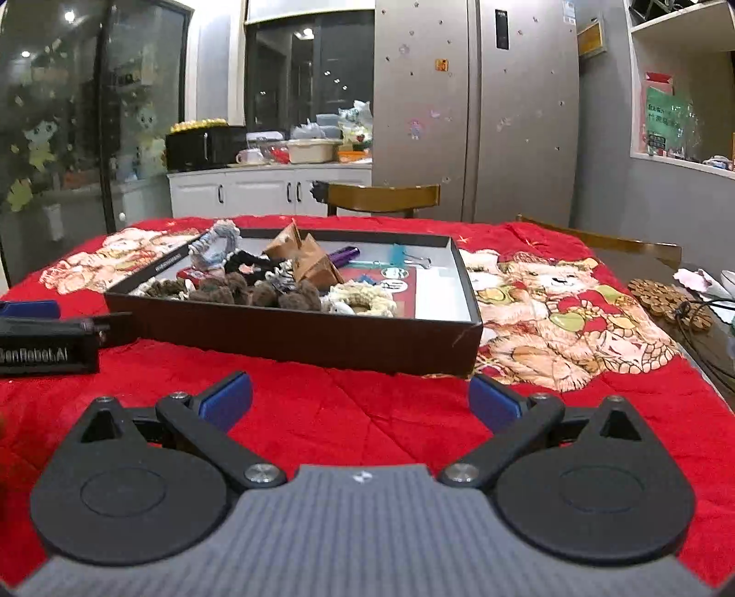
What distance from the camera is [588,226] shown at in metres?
1.260

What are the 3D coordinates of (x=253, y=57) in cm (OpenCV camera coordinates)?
(-80.3, -171.1, 198.2)

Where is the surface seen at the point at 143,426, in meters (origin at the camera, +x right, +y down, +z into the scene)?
(-0.061, 0.037, 0.075)

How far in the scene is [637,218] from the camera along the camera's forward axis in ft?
2.999

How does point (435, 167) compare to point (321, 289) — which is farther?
point (435, 167)

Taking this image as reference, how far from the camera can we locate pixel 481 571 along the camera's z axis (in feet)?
0.106

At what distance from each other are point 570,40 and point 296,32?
178.5cm

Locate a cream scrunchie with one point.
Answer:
(363, 299)

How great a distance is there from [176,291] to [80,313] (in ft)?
0.439

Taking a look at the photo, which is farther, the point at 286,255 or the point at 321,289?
the point at 286,255

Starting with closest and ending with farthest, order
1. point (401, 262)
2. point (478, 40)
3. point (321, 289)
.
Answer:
point (321, 289) < point (401, 262) < point (478, 40)

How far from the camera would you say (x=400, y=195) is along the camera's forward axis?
115.5 cm

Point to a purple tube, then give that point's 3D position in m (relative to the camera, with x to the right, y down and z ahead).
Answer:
[345,255], at (-0.021, -0.042, 0.397)

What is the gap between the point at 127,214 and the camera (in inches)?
68.45

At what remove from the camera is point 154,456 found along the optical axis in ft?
0.175

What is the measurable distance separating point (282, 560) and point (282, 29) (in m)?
2.701

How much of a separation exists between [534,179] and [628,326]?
1257mm

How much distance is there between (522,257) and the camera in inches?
17.65

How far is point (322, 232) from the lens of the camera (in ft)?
1.396
